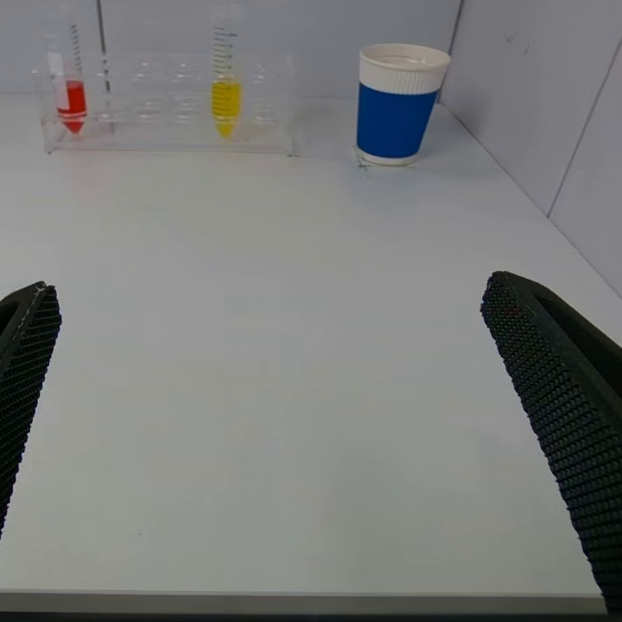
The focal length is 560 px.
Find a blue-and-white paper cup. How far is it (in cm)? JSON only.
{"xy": [402, 70], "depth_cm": 46.1}
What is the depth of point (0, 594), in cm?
21.4
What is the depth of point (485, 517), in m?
0.24
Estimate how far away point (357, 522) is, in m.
0.24
